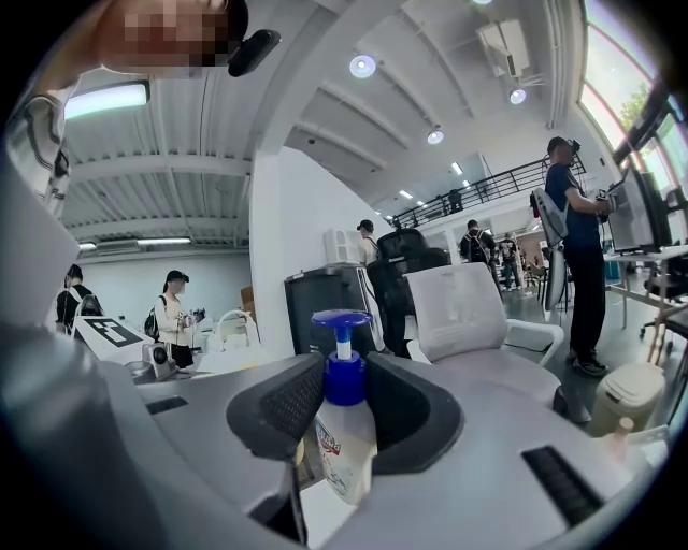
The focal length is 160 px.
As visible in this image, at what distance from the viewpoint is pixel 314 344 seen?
45.57 inches

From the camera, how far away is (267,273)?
1273mm

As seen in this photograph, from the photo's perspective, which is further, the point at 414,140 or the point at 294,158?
the point at 414,140

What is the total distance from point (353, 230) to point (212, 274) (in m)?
3.364

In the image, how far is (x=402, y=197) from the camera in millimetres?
6535

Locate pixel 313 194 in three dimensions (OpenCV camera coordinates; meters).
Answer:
(-0.549, -1.404, 2.675)

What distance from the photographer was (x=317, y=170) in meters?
2.862

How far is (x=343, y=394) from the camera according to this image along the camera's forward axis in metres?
0.094

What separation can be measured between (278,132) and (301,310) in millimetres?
1614

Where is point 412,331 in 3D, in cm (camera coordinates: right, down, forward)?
(40.5, 34.0, 91.0)

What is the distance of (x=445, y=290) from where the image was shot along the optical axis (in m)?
0.719

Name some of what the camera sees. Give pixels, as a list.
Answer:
- soap dispenser [342, 424]

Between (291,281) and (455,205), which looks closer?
(291,281)

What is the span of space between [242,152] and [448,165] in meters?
6.064

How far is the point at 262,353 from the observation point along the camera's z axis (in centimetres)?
99.1

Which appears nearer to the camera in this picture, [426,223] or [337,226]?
[337,226]

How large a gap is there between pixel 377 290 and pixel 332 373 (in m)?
1.007

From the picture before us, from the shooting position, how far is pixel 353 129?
4.300 meters
